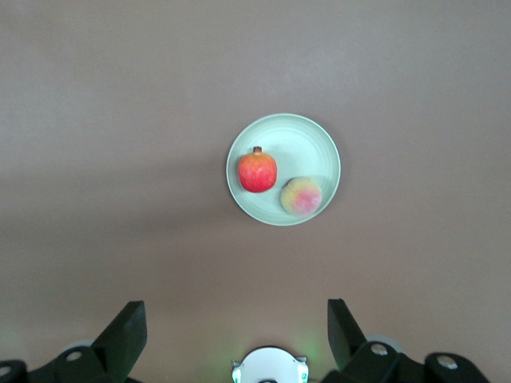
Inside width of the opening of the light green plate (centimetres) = 21.4
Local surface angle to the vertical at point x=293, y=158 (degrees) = 89
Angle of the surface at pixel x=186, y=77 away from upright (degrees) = 90
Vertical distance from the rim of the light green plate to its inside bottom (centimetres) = 1.6
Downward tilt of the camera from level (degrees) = 75
